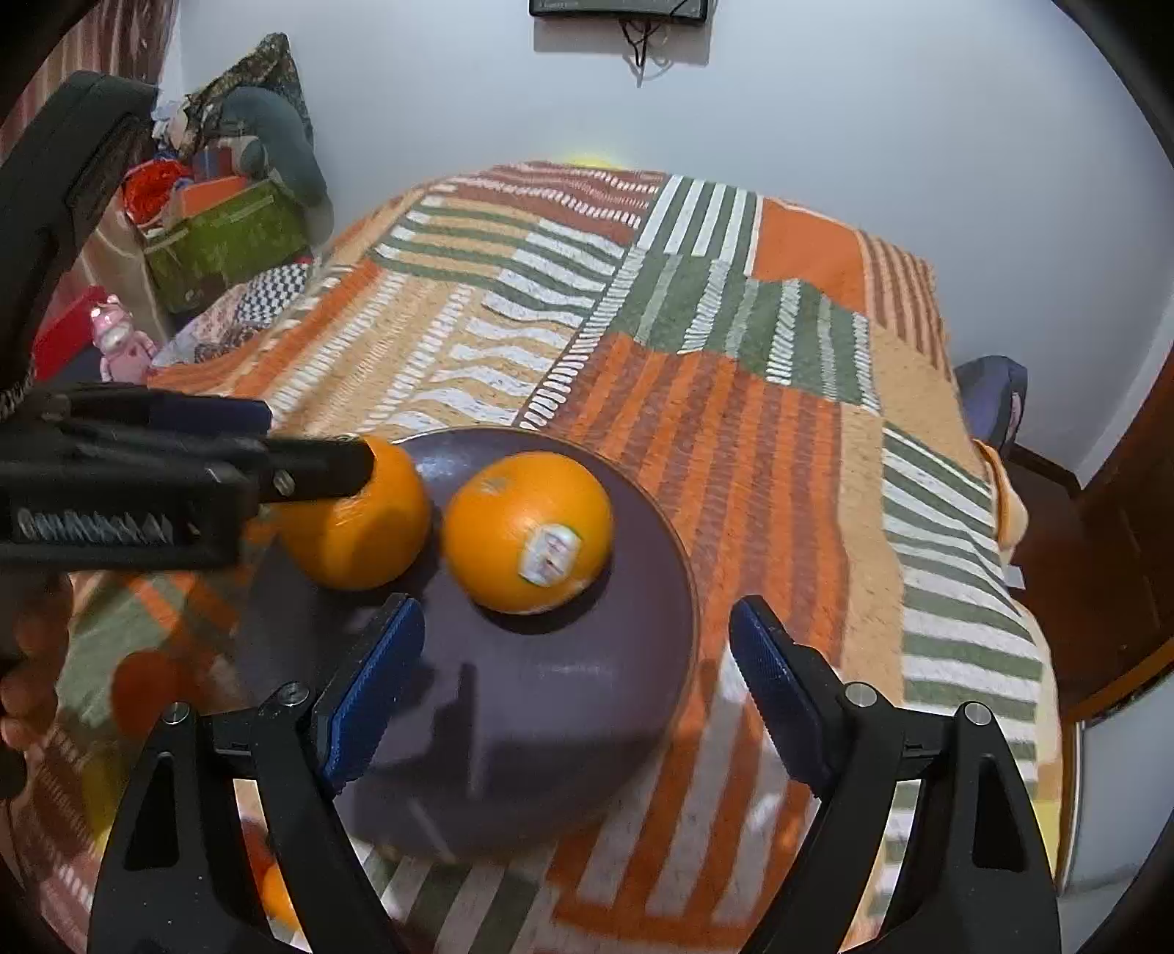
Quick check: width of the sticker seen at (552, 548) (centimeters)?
Approx. 1.7 centimeters.
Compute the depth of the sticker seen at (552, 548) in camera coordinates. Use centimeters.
Approx. 14.2 centimeters.
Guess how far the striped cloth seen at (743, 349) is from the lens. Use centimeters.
Approx. 27.9 centimeters.
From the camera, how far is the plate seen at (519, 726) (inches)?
Approx. 5.7 inches.
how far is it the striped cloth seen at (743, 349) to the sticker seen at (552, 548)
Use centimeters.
Approx. 21.3 centimeters.
